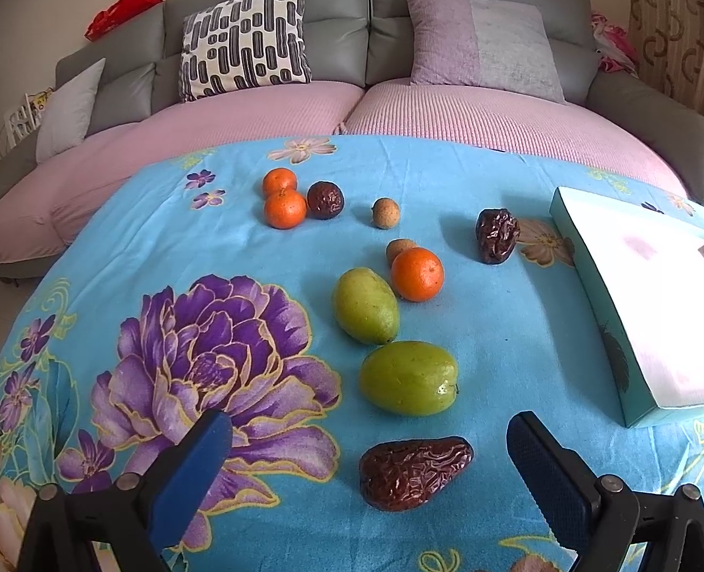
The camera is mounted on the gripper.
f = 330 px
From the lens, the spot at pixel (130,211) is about 33 centimeters away.
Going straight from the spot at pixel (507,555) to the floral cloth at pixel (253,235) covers 29 centimeters.
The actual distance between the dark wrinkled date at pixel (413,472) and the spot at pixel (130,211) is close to 40 centimeters.
